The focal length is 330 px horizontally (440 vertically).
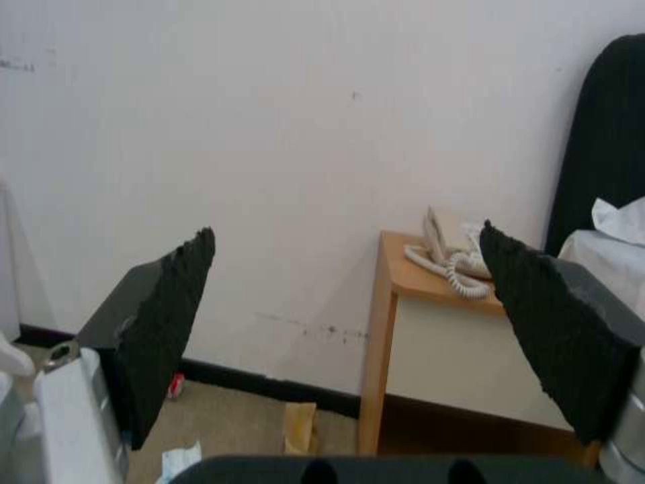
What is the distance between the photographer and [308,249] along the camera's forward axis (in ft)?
3.158

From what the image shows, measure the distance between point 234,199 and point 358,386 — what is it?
1.896 ft

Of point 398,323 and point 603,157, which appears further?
point 603,157

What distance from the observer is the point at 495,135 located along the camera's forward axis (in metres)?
0.852

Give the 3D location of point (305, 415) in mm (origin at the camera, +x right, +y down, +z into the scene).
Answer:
(-50, 363, 909)

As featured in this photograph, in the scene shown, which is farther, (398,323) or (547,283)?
(398,323)

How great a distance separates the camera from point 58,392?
0.200ft

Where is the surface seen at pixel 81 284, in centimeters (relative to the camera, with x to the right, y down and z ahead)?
(-78.3, 10.3, 105.7)

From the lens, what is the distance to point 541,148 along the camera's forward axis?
84.7 centimetres

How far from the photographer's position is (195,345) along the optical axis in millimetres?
1059

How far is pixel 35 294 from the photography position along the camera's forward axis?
108.1 centimetres

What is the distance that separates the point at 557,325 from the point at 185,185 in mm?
998

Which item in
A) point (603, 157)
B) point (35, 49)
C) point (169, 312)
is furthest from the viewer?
point (35, 49)

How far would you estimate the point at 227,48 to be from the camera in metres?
0.874

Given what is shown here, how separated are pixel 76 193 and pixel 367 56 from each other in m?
0.916

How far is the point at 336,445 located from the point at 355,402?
0.125 metres

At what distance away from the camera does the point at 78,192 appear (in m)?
0.995

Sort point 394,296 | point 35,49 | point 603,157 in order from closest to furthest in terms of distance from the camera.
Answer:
point 394,296 → point 603,157 → point 35,49

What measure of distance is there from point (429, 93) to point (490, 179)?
0.779ft

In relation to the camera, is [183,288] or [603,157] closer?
[183,288]

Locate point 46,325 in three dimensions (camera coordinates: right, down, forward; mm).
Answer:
(-934, 213, 1101)

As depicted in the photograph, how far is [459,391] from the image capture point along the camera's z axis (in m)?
0.636

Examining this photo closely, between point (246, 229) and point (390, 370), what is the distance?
0.527 meters
